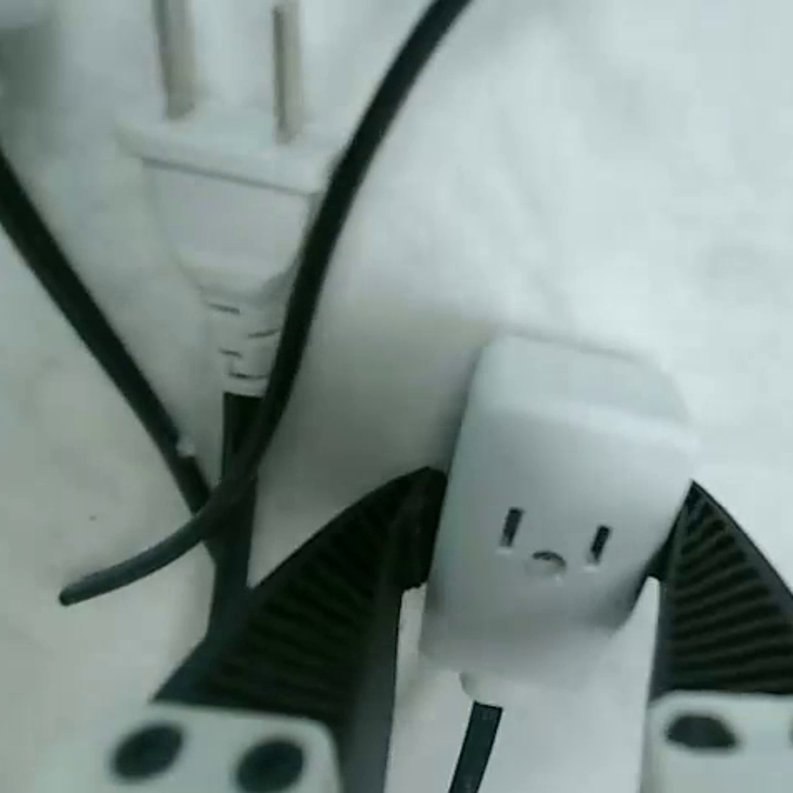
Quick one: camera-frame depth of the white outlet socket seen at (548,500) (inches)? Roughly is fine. 4 in.
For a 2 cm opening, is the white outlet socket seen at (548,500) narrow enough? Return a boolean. False
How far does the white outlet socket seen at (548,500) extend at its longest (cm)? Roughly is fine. 6 cm.
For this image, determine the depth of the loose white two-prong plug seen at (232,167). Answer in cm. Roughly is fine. 11 cm.
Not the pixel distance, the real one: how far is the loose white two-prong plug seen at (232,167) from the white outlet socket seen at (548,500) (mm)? 66 mm.
